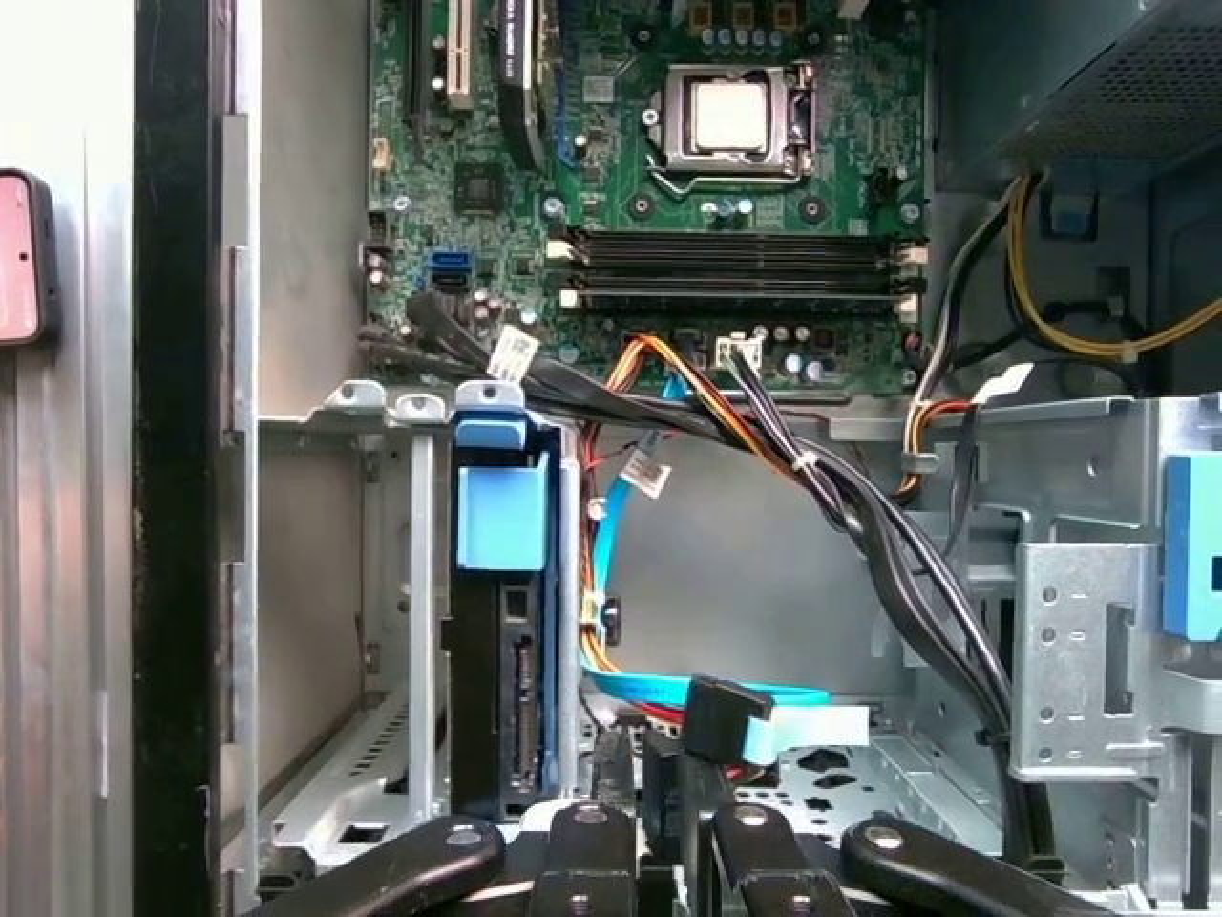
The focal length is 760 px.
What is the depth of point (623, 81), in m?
0.330
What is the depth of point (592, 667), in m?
0.249
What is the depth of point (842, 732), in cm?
15.2
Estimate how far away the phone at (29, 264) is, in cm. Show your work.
True span ≈ 7.5 cm
Edge pixels: (29, 174), (29, 342)
Apparent span = 342 - 174 = 168 px
Distance from the camera = focal length × true span / apparent span = 760 × 7.5 / 168 = 33.9 cm
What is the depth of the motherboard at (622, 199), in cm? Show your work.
True span ≈ 24.4 cm
Edge pixels: (369, 199), (925, 199)
Apparent span = 925 - 369 = 556 px
Distance from the camera = focal length × true span / apparent span = 760 × 24.4 / 556 = 33.4 cm
